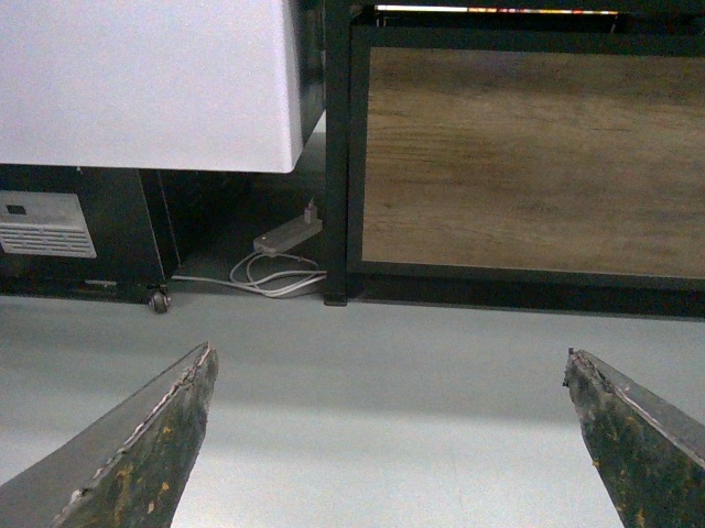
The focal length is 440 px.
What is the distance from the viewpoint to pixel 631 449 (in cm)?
8.0

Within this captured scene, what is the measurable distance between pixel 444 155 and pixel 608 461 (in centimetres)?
78.2

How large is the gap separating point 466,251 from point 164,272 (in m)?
0.652

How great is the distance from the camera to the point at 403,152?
32.32 inches

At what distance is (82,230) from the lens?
913 millimetres

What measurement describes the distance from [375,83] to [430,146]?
0.152 m

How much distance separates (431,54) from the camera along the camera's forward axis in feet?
2.370

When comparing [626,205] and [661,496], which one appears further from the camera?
[626,205]

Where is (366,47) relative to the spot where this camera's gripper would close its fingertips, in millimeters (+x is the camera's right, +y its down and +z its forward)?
(15, -388, 624)

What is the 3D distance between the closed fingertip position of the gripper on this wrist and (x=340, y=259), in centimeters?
83.5

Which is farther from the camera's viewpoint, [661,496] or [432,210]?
[432,210]

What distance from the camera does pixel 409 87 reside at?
757mm

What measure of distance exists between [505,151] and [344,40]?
344 millimetres

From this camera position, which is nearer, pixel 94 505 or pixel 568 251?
pixel 94 505

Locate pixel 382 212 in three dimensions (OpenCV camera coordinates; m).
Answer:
(0.062, -0.113, 0.889)

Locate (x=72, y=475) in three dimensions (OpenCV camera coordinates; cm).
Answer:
(-3.9, 2.9, 6.1)

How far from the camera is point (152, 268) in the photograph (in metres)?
0.947

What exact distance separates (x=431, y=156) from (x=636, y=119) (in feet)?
1.154

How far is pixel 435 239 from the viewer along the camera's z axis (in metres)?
0.908

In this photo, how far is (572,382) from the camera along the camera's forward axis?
99 mm

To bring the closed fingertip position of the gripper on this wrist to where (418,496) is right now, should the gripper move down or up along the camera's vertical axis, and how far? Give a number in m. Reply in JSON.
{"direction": "down", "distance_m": 0.315}

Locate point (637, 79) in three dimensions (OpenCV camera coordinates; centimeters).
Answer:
(46.9, -31.1, 71.5)

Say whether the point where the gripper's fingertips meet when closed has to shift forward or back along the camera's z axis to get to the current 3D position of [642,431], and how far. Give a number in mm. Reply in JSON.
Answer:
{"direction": "back", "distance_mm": 25}

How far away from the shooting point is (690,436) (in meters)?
0.071

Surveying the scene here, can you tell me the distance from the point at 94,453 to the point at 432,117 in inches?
31.34
